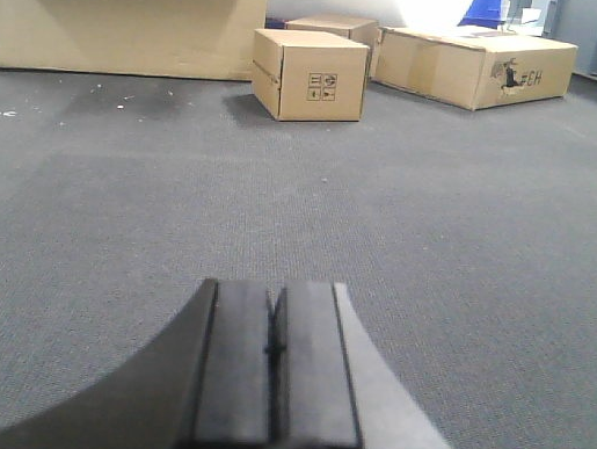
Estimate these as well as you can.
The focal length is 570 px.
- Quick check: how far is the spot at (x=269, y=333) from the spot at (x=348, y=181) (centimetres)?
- Just about 46.3 centimetres.
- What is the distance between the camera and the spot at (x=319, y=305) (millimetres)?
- That's 113 millimetres.
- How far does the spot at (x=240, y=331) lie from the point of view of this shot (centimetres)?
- Roughly 10.3 centimetres.
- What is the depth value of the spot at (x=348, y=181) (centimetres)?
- Looks like 55.8 centimetres.
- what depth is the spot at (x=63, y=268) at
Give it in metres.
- Looks like 0.371 metres.
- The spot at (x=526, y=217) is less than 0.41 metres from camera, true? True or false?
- false
